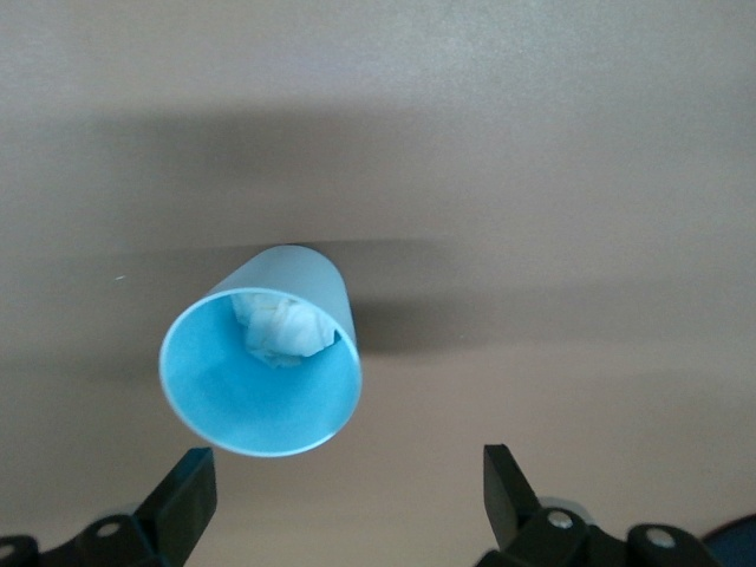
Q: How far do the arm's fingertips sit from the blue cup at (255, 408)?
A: 6.2 centimetres
